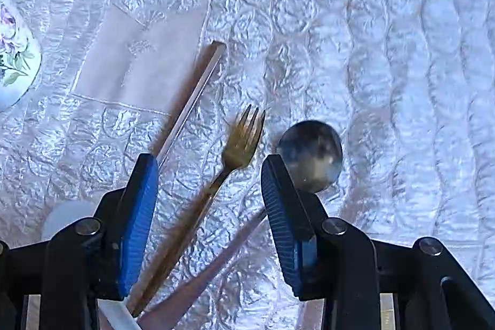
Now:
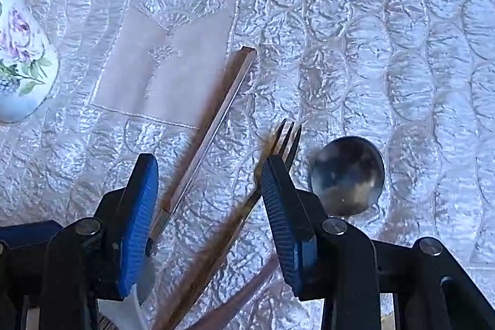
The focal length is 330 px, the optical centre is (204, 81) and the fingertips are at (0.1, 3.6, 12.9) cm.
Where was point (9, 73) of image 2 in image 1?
out of view
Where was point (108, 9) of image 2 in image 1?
[89, 6]
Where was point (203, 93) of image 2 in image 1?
[176, 83]
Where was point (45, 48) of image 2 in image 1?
[29, 42]
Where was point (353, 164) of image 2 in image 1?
[312, 144]
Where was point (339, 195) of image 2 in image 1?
[300, 174]
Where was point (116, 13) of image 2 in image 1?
[96, 10]
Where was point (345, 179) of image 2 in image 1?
[305, 158]
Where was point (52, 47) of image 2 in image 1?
[35, 41]
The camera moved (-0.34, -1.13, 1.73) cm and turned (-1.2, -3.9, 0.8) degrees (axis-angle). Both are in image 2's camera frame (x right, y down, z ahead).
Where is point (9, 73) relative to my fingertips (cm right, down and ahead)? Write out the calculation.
In image 1: out of view, so can't triangulate
Estimated depth ≈ 22.5 cm
Right of the camera ≈ -15.2 cm
Down from the camera ≈ -0.6 cm
From the fingertips = (right, down, depth) - fingertips = (-15.2, -0.6, 22.5) - (0.1, 3.6, 12.9) = (-15.3, -4.2, 9.6) cm
Would the fingertips close on that exact spot? no
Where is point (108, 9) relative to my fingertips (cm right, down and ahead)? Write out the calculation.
In image 1: (89, 6)
Lens distortion: small
Corrected for the turn = (89, 6) rotated by (1.2, 3.9, -0.8) degrees = (112, 2)
Disparity in y = 2 - 9 = -7 px, too small to triangulate
Estimated depth ≈ 28.1 cm
Right of the camera ≈ -8.6 cm
Down from the camera ≈ -6.5 cm
From the fingertips = (right, down, depth) - fingertips = (-8.6, -6.5, 28.1) - (0.1, 3.6, 12.9) = (-8.7, -10.1, 15.2) cm
Would the fingertips close on that exact spot? no
